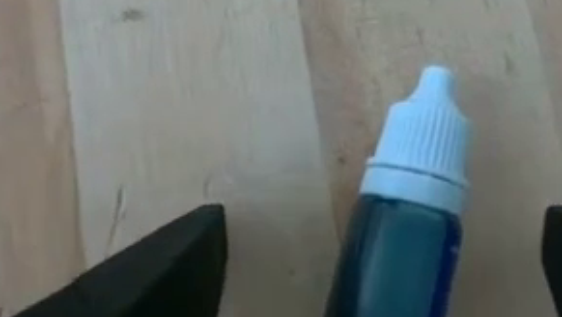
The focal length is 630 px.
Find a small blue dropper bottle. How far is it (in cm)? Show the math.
Pixel: (400, 250)
Opposite edges: (358, 200), (459, 223)
Span in the image = √((459 − 358)² + (223 − 200)²) = 104 px
True span ≈ 1.6 cm
Depth = focal length × true span / span in the image = 630 × 1.6 / 104 = 9.7 cm
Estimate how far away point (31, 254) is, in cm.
10.3
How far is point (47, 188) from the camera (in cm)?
10.5
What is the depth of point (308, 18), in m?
0.116
